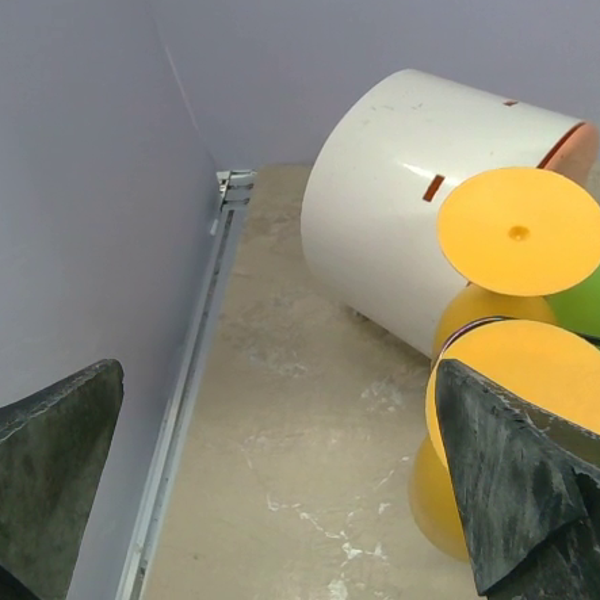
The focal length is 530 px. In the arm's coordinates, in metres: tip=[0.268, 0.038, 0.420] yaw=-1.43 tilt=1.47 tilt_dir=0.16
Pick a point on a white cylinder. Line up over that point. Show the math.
White cylinder: at (423, 132)
Where the gripper would land: (368, 573)
Error right in the picture ≈ 0.079 m
Error up in the picture ≈ 0.276 m
Picture right, in the arm's axes = (cos(yaw), sin(yaw)) = (cos(-1.43), sin(-1.43)) = (0.140, -0.990)
Picture up, in the arm's axes = (-sin(yaw), cos(yaw)) = (0.990, 0.140)
Move = error right × picture right + error up × picture up = 0.079 × (0.140, -0.990) + 0.276 × (0.990, 0.140) = (0.284, -0.040) m
Goal = tip + move = (0.268, 0.038) + (0.284, -0.040) = (0.552, -0.002) m
Length of the move = √(0.284² + (-0.040)²) = 0.287 m
Lined up before the move (within 0.02 m)? 0.287 ≥ 0.02, so no
